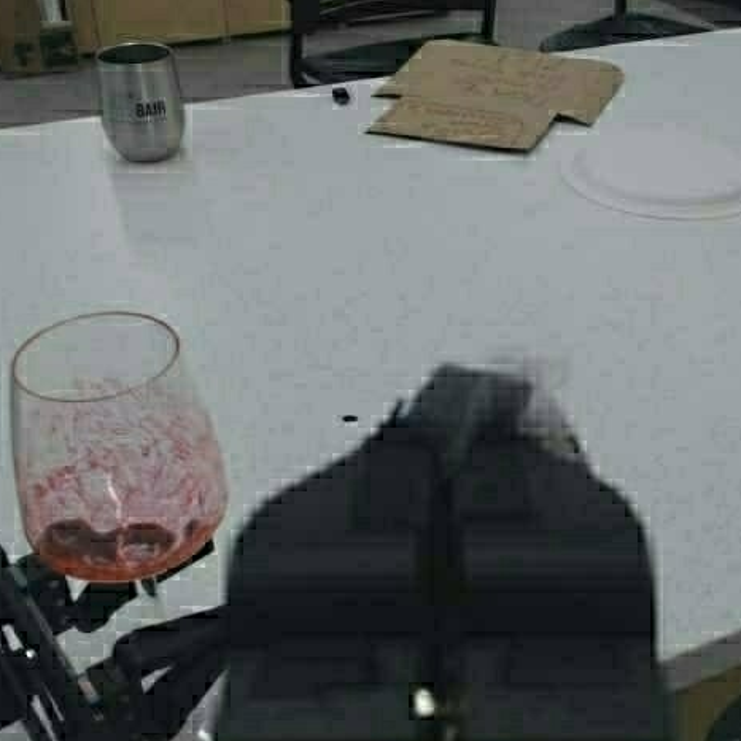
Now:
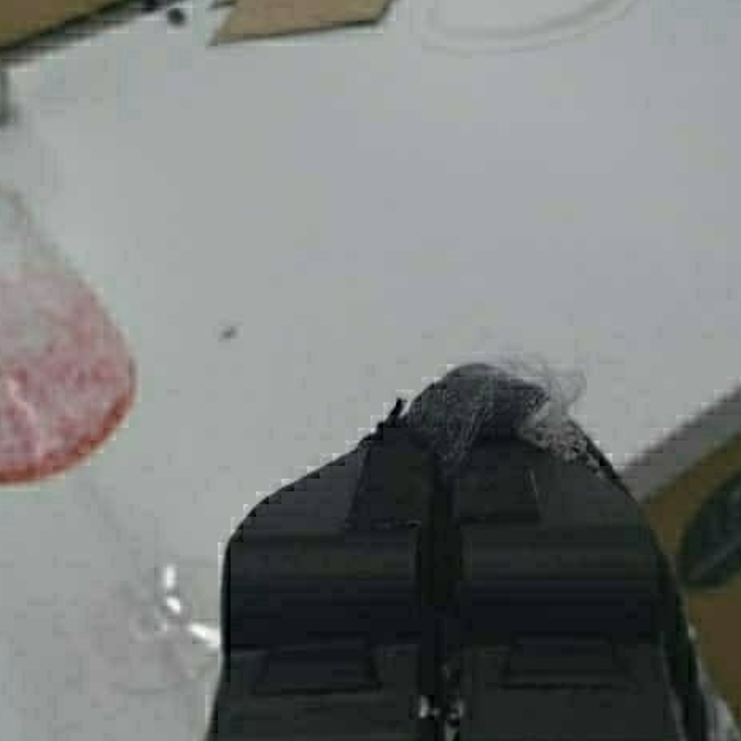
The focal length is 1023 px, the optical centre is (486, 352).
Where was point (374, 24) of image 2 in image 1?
[525, 154]
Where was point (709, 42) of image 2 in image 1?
out of view
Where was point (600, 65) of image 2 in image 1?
[728, 252]
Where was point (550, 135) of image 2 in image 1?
[673, 309]
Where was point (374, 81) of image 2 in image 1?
[517, 211]
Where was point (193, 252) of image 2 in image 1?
[328, 333]
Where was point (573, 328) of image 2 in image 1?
[668, 502]
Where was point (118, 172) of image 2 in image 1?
[268, 235]
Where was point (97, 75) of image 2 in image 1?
[261, 135]
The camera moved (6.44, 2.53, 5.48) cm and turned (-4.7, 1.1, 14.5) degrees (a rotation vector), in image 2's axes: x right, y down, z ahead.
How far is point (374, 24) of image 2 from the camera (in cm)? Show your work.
In image 1: (525, 154)
Lens distortion: small
Without the rotation = (525, 154) rotated by (4.7, -1.1, -14.5) degrees = (444, 65)
Disparity in x = 444 - 374 = 70 px
Pixels from centre = 444 - 486 = -42 px
Depth = (focal length * move right - pixels from centre * move ahead) / disparity = (1023 * 6.44 - (-42) * 5.48) / 70 = (6588.12 - (-230.16)) / 70 = 6818.28 / 70 = 97.4 cm
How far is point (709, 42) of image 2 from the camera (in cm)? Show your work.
In image 1: out of view, so can't triangulate
Depth ≈ 82.7 cm
